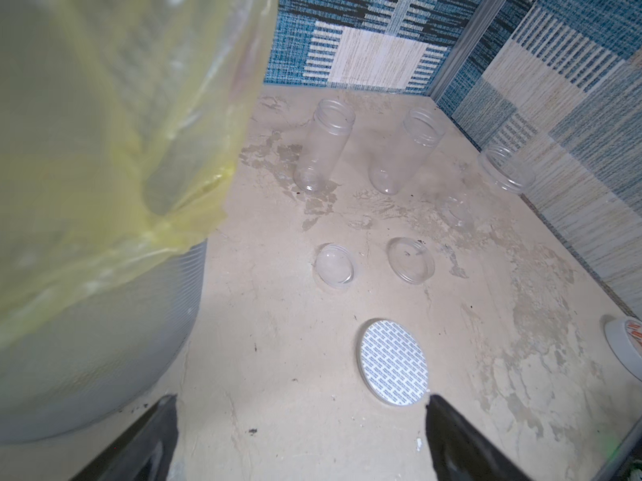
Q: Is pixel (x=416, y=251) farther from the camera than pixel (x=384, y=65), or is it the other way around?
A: Pixel (x=384, y=65) is more distant.
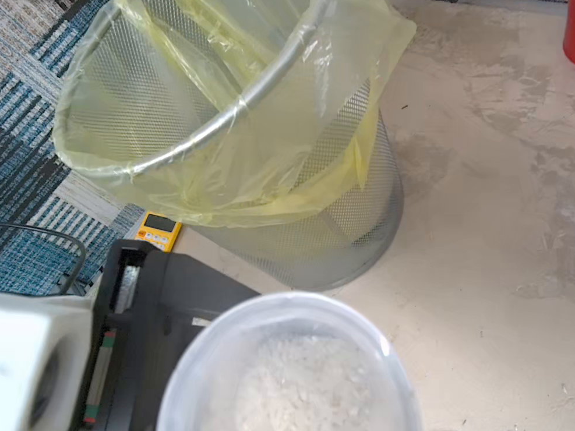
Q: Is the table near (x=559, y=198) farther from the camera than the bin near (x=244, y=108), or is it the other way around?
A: The table is more distant.
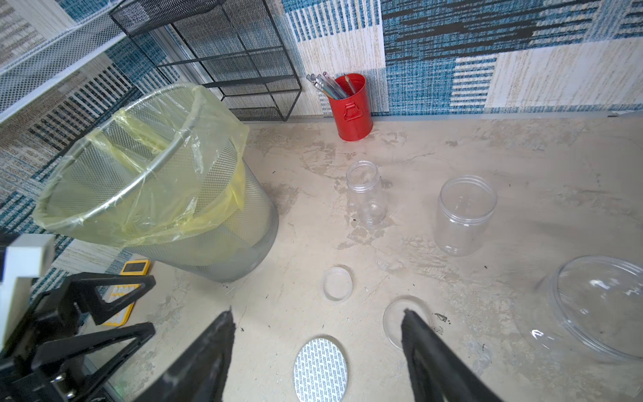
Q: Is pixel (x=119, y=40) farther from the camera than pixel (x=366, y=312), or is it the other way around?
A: Pixel (x=119, y=40) is more distant.
